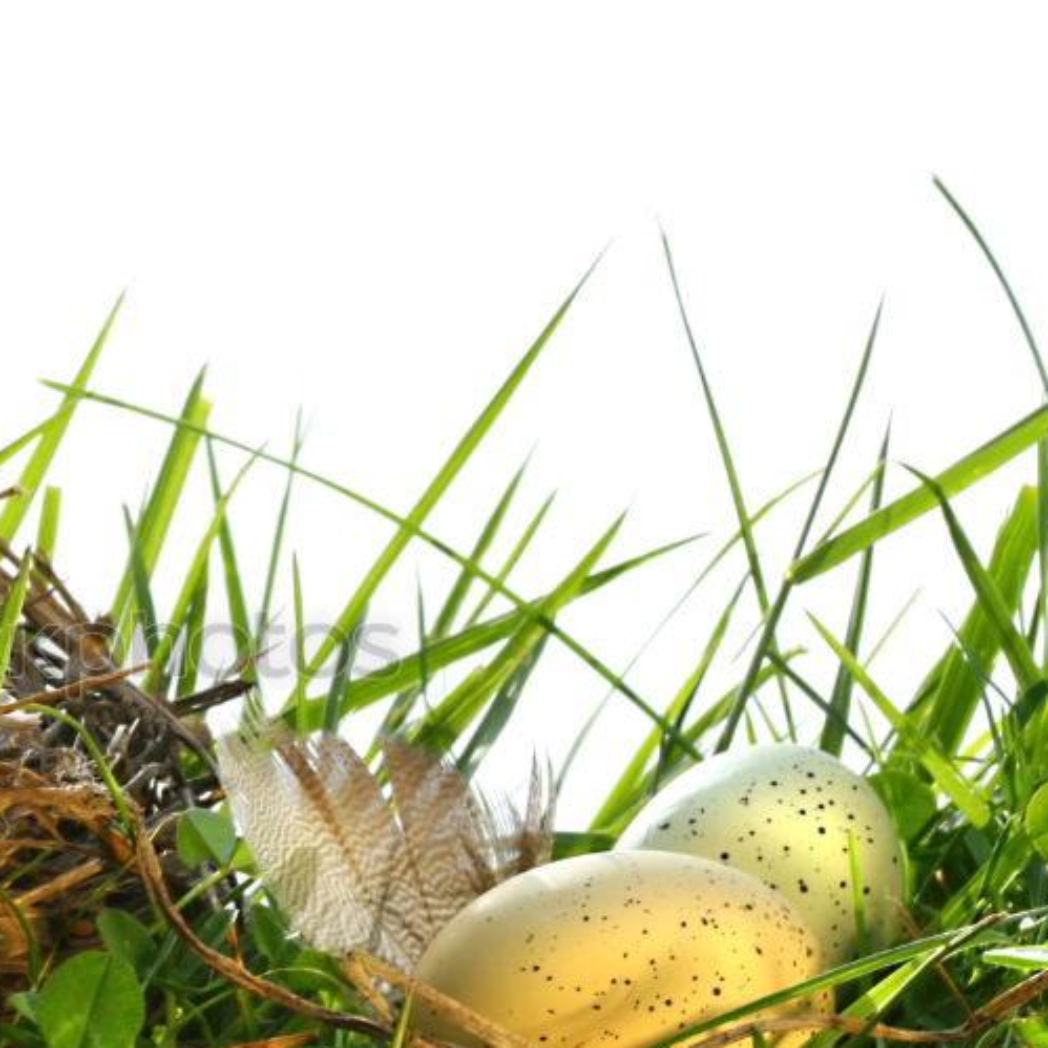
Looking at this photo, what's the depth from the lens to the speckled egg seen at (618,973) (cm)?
Approximately 32.3 cm.
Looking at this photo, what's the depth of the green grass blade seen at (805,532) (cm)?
Approximately 40.8 cm.
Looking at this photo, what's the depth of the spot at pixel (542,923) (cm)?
Approximately 32.6 cm.
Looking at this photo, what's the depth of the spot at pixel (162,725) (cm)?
Approximately 37.3 cm.
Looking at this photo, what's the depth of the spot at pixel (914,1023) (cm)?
Approximately 34.5 cm.
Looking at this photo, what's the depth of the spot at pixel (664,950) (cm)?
Approximately 32.4 cm.
